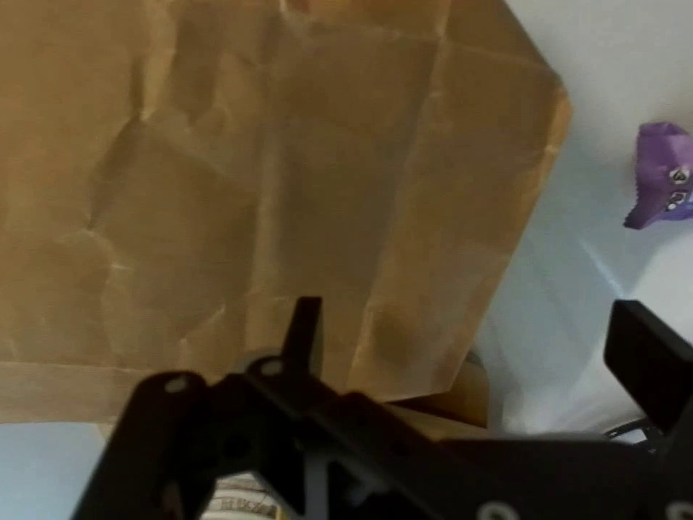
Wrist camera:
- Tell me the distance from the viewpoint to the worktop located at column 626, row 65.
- 8.1 inches
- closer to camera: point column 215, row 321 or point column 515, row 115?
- point column 515, row 115
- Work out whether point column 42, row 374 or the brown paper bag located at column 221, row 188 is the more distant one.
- point column 42, row 374
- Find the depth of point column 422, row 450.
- 3.3 inches
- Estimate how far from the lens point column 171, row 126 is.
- 5.7 inches
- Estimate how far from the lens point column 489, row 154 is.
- 5.9 inches
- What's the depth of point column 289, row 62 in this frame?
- 5.4 inches
